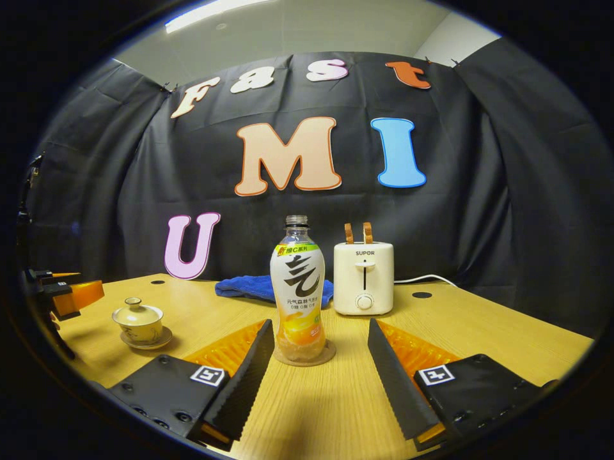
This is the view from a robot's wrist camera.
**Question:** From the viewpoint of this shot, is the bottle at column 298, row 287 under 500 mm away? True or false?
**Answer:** true

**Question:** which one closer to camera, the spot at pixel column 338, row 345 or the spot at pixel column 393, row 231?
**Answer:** spot at pixel column 338, row 345

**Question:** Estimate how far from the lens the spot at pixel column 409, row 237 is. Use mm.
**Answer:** 608

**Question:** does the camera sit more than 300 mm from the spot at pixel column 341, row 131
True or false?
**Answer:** true

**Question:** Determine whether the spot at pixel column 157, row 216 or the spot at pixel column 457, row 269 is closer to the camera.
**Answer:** spot at pixel column 457, row 269

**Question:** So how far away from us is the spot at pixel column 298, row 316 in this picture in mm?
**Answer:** 223

